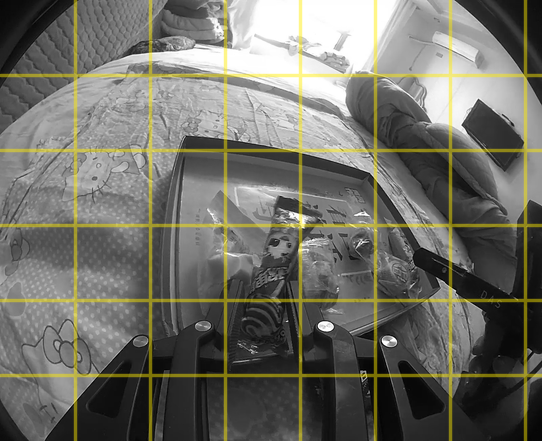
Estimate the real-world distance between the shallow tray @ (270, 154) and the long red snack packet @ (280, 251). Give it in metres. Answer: 0.169
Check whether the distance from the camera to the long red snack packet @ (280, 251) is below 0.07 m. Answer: No.
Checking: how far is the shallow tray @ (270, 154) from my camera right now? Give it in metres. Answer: 0.259
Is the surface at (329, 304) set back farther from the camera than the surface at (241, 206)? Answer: No.
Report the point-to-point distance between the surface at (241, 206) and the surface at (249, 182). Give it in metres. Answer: 0.042
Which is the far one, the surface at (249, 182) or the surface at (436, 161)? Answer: surface at (436, 161)
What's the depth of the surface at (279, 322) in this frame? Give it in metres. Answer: 0.111
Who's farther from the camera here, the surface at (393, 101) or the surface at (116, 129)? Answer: surface at (393, 101)
